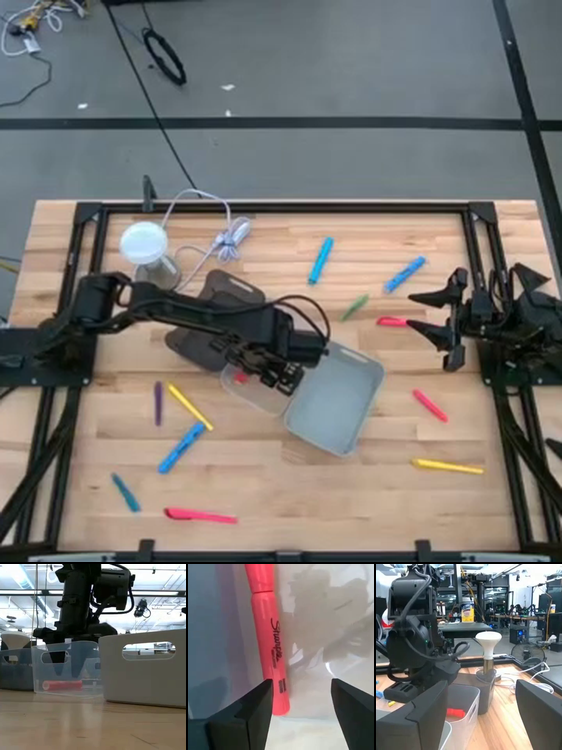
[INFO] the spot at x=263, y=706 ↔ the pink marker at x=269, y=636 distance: 5 cm
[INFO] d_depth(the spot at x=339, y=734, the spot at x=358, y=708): 9 cm
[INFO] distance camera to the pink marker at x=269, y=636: 11 cm
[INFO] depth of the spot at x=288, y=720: 16 cm
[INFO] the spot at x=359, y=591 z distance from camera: 11 cm
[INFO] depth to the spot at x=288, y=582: 12 cm
